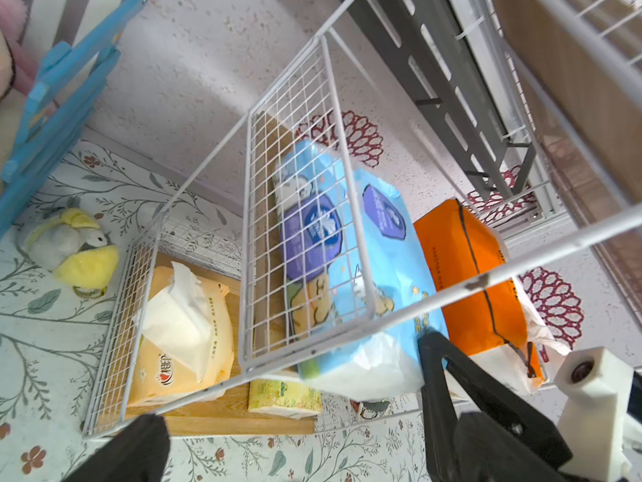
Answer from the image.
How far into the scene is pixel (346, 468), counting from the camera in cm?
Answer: 49.3
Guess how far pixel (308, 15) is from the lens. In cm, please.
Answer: 36.2
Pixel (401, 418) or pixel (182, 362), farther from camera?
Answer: pixel (401, 418)
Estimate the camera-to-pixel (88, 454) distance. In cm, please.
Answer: 27.2
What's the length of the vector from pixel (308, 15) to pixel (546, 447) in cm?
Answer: 41.9
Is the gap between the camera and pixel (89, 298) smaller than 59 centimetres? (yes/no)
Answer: yes
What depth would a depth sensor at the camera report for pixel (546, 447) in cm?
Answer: 17.4
